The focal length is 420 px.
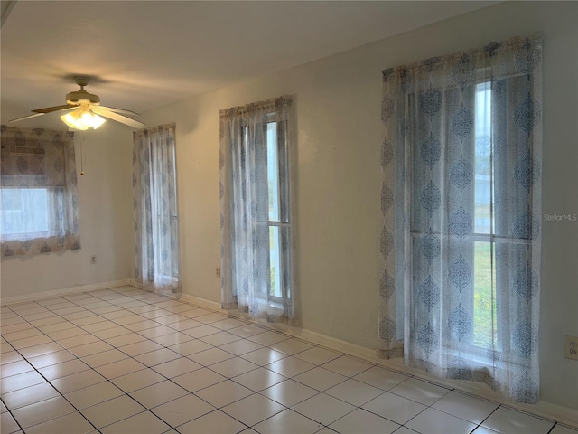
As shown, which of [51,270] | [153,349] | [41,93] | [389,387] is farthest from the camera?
[51,270]

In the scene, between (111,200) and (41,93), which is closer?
(41,93)

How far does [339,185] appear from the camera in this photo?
3379 millimetres

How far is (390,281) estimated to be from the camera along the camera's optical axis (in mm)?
2951

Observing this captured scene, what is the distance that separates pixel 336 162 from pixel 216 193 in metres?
1.70

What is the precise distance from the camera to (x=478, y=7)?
8.25ft

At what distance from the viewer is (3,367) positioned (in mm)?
3197

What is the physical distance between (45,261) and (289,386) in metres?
4.08

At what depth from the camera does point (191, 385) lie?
285 centimetres

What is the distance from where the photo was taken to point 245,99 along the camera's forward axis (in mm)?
4160

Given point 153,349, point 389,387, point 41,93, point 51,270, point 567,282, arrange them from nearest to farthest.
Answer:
1. point 567,282
2. point 389,387
3. point 153,349
4. point 41,93
5. point 51,270

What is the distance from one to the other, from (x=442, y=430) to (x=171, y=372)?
6.10ft

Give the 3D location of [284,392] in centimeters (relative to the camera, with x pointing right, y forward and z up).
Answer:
(-3, 273, -114)

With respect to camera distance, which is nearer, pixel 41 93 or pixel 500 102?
pixel 500 102

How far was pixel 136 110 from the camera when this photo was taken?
5.43 metres

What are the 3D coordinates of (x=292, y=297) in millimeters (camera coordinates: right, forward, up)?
(28, 3719, -706)

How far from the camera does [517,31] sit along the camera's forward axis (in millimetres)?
2395

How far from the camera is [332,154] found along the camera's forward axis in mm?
3404

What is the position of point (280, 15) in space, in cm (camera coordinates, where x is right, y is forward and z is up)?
(-5, 257, 123)

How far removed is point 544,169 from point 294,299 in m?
2.18

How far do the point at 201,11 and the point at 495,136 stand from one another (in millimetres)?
1866

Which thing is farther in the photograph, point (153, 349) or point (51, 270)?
point (51, 270)

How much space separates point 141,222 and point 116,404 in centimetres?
326
